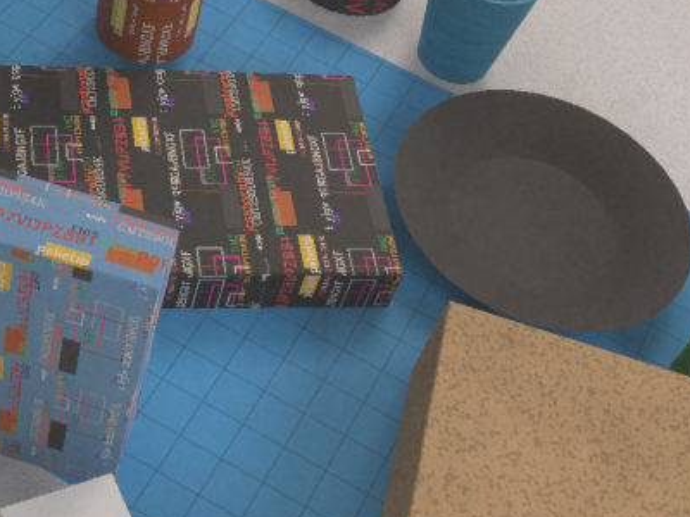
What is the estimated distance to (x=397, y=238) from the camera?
79.7 cm

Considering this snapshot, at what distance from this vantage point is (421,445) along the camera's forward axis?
2.077ft

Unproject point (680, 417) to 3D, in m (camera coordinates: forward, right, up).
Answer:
(0.680, 0.163, -0.078)

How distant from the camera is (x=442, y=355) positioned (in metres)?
0.667

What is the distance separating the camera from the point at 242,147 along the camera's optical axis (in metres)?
0.768

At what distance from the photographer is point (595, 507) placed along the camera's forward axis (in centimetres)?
63.6

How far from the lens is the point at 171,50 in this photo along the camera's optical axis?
2.701ft

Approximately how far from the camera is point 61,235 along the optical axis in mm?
527

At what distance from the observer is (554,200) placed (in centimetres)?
84.0

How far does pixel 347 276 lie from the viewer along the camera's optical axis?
2.401 ft
